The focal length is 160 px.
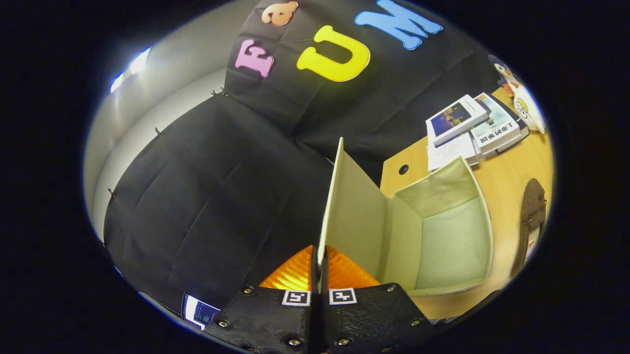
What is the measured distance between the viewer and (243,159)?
81.1 cm

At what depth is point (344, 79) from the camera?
59.2 centimetres

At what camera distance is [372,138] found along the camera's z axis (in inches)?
31.20

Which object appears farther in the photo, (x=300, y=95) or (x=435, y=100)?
(x=300, y=95)

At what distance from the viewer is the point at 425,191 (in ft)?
0.981

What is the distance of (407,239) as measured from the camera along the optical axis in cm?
29.6

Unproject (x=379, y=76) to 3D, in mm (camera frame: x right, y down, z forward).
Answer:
(258, -527, 511)

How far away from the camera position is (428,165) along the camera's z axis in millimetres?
422

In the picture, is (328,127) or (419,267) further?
(328,127)

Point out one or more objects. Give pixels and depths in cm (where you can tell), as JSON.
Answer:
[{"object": "small white plush toy", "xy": [524, 101]}, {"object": "pale fabric storage box", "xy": [443, 236], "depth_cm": 28.8}, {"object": "lit screen", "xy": [198, 310]}, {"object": "dark brown shoe", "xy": [532, 216]}]

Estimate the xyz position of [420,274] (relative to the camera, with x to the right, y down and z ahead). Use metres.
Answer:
(0.243, 0.252, 0.271)

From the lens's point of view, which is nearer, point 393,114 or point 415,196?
point 415,196

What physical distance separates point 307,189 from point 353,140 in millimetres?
408

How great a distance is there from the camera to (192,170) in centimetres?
64.0

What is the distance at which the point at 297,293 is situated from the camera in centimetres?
6.5

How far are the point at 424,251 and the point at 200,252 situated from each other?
2.737 feet

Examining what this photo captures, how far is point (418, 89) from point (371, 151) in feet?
1.585

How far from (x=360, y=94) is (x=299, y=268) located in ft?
2.574
